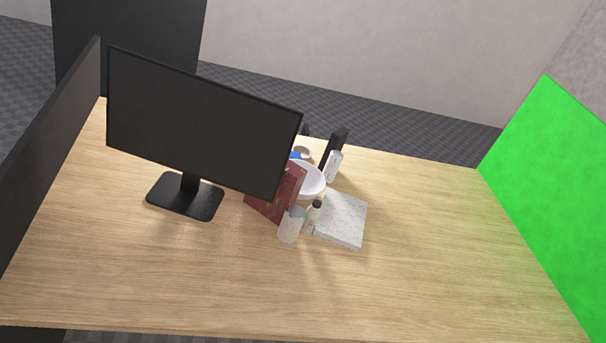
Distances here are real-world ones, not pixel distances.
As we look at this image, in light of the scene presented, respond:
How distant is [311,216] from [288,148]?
10.80 inches

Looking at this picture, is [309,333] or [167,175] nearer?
[309,333]

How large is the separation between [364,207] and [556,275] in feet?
2.541

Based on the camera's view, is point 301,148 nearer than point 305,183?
No

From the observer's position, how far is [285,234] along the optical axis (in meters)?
1.309

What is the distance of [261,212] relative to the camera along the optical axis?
1.402m

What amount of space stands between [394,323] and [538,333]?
0.527 m

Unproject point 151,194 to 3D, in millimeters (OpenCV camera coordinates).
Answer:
(-478, 74, 1315)

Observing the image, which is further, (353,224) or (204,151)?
(353,224)

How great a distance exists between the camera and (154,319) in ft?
3.346

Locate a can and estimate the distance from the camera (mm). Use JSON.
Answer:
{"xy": [332, 165], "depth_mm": 1590}

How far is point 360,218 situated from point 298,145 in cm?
43.4

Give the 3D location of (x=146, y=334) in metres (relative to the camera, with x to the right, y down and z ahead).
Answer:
(-0.695, 0.725, 1.849)

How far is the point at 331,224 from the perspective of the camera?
4.712 ft

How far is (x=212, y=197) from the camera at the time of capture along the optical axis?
54.62 inches

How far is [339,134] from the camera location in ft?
5.217

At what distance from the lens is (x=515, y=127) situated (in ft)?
6.247

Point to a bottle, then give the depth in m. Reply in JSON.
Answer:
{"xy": [311, 216], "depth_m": 1.349}

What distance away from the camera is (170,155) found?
4.177 feet

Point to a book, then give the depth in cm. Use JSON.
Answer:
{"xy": [341, 219], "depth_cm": 147.1}
